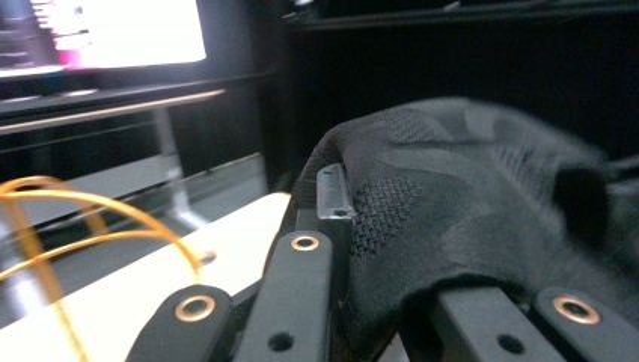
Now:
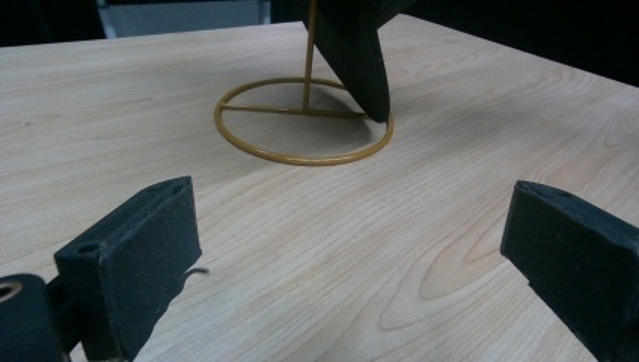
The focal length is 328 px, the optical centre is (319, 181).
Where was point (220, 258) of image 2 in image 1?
out of view
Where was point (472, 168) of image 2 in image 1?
out of view
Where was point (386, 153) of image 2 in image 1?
out of view
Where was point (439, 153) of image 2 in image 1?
out of view
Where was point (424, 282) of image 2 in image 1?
out of view
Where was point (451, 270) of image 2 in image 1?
out of view
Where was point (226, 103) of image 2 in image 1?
out of view
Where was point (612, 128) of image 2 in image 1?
hidden
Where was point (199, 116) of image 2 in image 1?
out of view
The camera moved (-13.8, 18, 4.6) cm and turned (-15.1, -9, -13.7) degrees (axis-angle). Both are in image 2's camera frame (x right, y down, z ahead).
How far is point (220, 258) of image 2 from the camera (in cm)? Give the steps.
In image 1: out of view, so can't triangulate
Depth ≈ 17.0 cm
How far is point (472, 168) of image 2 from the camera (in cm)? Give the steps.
In image 1: out of view, so can't triangulate
Depth ≈ 25.5 cm
